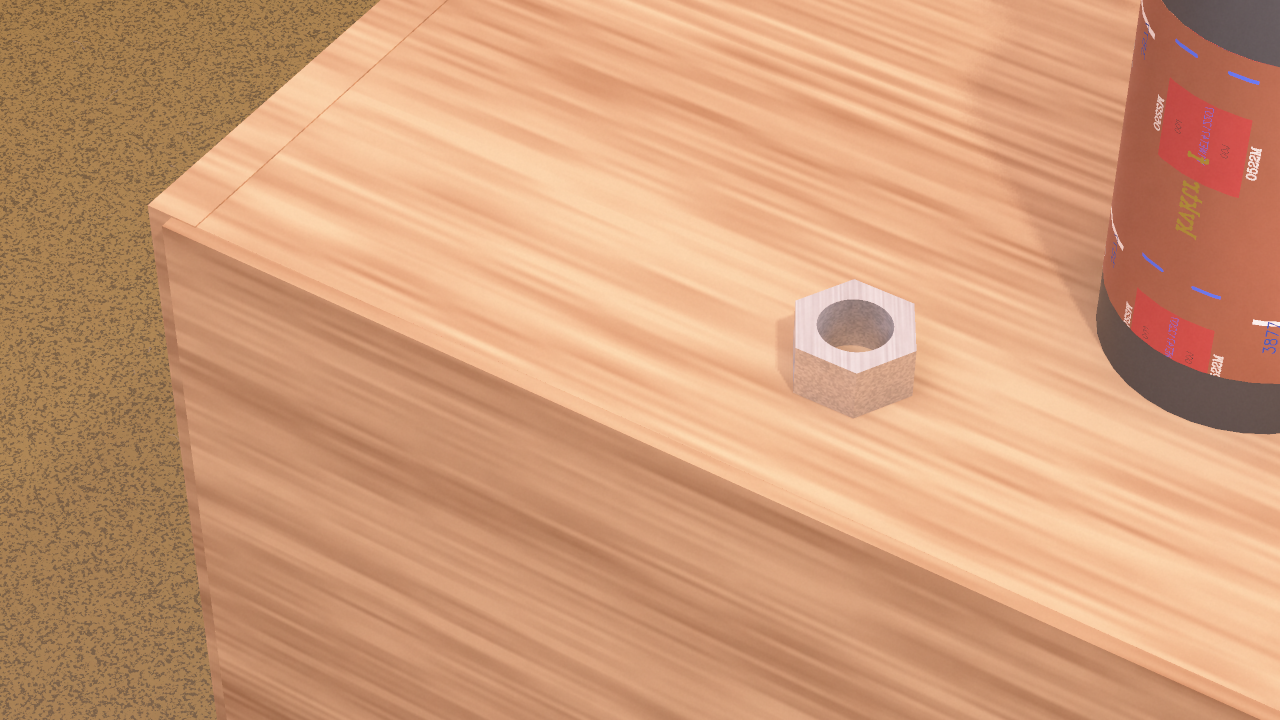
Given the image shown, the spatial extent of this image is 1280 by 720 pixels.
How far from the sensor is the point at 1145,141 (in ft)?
2.109

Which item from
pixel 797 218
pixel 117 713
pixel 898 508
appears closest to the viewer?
pixel 898 508

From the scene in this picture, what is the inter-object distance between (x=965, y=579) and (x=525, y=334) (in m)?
0.116

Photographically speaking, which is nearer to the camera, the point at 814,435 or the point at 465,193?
the point at 814,435

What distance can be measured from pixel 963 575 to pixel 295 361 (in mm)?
170

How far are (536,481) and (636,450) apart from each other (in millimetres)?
35

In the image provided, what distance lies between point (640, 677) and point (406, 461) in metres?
0.073

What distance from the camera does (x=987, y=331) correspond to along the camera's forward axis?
0.694 meters

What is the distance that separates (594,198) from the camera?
2.382ft

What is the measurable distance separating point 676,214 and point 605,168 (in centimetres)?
2.3

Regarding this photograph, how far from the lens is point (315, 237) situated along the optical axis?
28.18 inches

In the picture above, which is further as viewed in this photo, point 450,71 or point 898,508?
point 450,71

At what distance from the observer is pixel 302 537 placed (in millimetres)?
765

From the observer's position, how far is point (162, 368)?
4.707 ft

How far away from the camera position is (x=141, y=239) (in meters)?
1.498

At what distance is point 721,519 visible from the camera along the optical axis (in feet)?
2.199

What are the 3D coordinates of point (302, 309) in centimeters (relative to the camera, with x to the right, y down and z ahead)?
(-7.6, -1.1, 70.8)

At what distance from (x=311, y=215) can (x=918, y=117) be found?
0.145 meters

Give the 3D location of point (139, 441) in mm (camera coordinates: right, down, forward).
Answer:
(-222, 36, 1401)

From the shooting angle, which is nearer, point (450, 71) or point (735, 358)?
point (735, 358)

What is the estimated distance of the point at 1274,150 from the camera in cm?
61.9

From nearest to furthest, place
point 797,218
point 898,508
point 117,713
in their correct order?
1. point 898,508
2. point 797,218
3. point 117,713

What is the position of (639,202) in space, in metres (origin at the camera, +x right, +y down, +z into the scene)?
(0.000, -0.036, 0.725)
